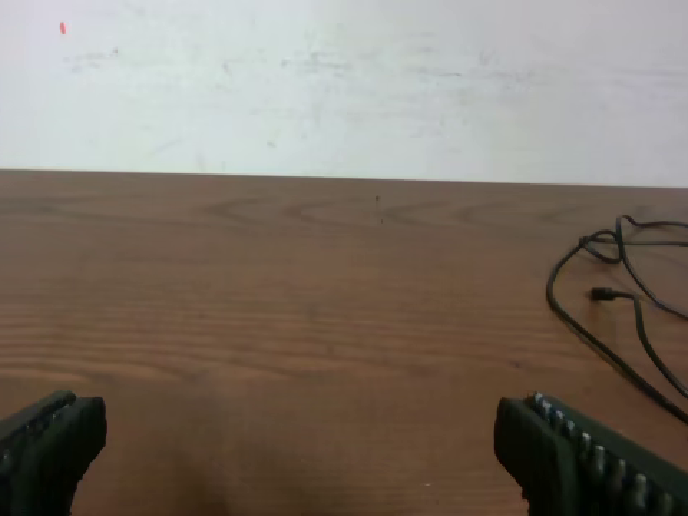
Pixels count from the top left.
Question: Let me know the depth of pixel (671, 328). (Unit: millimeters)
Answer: 416 mm

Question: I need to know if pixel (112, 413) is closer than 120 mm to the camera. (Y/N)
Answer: N

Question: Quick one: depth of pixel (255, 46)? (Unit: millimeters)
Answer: 520 mm

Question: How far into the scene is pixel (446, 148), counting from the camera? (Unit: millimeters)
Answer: 634 mm

